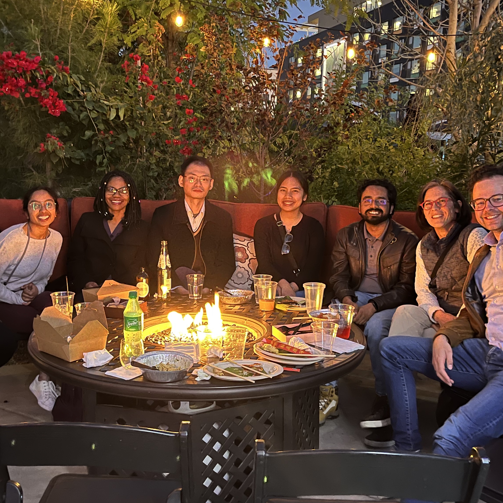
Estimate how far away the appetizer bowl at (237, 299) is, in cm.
304.8
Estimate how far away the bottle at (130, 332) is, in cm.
236.9
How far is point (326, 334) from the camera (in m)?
2.320
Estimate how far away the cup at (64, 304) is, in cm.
280.5
